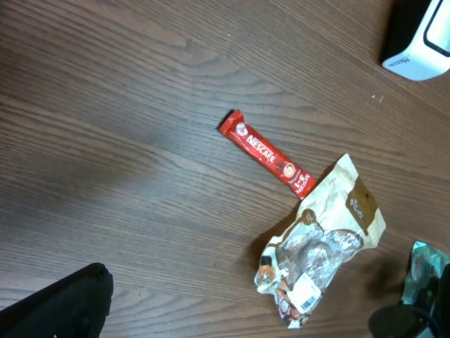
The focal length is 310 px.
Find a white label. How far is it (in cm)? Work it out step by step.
Location: (305, 293)
Opposite edges: (293, 304), (313, 284)
Span in pixels = √((313 - 293)² + (304 - 284)²) = 28 px
Actual span ≈ 3.8 cm
Distance = focal length × actual span / span in pixels = 310 × 3.8 / 28 = 42.1 cm
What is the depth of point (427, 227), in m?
0.558
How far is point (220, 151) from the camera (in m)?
0.369
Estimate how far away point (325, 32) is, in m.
0.412
